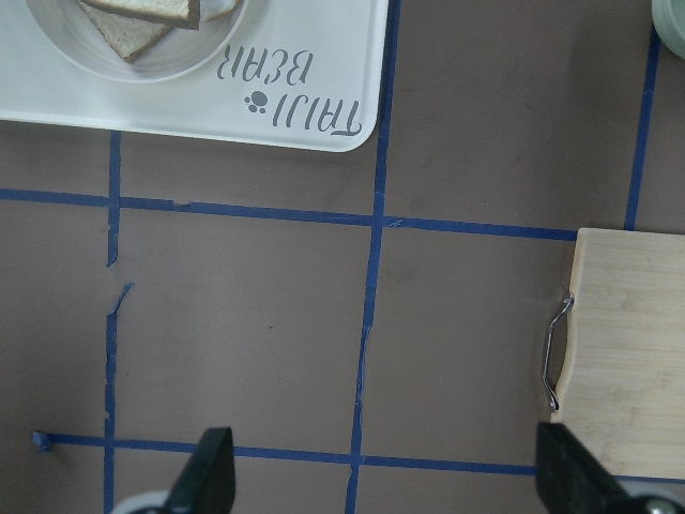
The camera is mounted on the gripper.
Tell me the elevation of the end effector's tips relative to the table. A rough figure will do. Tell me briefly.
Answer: The fingertips are 314 mm off the table.
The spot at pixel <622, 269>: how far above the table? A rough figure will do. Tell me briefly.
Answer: Measured up from the table, the spot at pixel <622, 269> is at 16 mm.
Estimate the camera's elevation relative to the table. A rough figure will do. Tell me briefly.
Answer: The camera is 466 mm above the table.
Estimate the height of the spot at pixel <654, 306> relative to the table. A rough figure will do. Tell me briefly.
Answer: Measured up from the table, the spot at pixel <654, 306> is at 17 mm.
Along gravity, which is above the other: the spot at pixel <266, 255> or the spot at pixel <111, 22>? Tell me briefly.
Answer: The one that's higher is the spot at pixel <111, 22>.
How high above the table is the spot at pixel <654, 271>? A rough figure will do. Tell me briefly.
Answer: Relative to the table, the height of the spot at pixel <654, 271> is 17 mm.
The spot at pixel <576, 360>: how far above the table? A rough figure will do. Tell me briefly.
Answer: Relative to the table, the height of the spot at pixel <576, 360> is 16 mm.
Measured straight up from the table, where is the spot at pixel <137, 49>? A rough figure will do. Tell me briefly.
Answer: Relative to the table, the height of the spot at pixel <137, 49> is 18 mm.
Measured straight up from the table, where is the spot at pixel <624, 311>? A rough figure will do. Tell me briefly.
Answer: Measured up from the table, the spot at pixel <624, 311> is at 17 mm.
